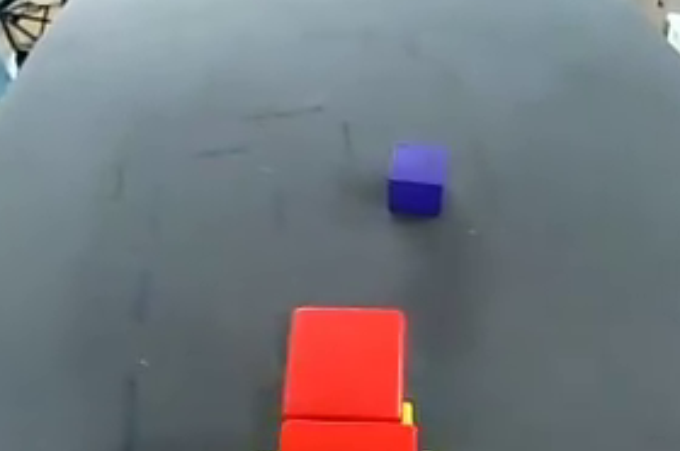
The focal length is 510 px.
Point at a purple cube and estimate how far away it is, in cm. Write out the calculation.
Location: (421, 166)
Opposite edges: (415, 213), (421, 143)
Apparent size = sqrt((421 - 415)^2 + (213 - 143)^2) = 70 px
True size: about 4.1 cm
Distance from the camera = focal length * true size / apparent size = 510 * 4.1 / 70 = 29.9 cm
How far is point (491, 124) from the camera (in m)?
0.346
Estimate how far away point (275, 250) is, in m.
0.296
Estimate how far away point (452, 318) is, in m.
0.266
